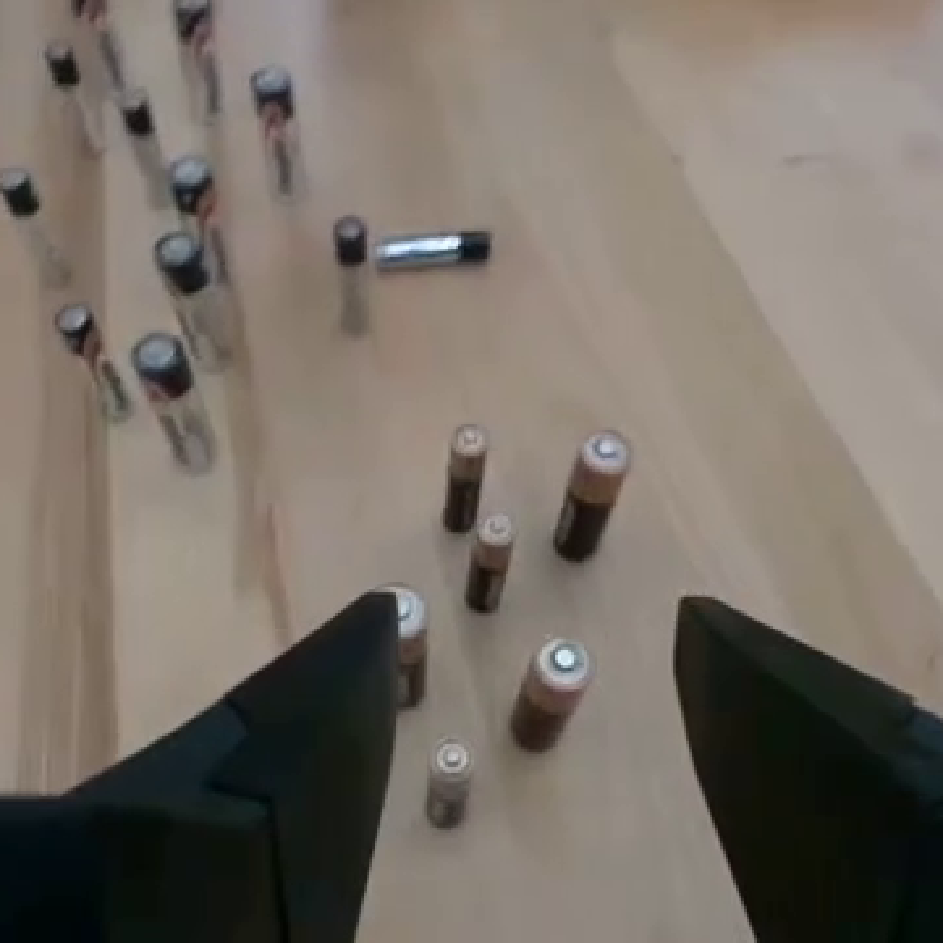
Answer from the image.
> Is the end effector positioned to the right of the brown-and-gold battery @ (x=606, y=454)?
No.
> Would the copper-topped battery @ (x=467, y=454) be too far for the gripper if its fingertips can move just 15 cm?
No.
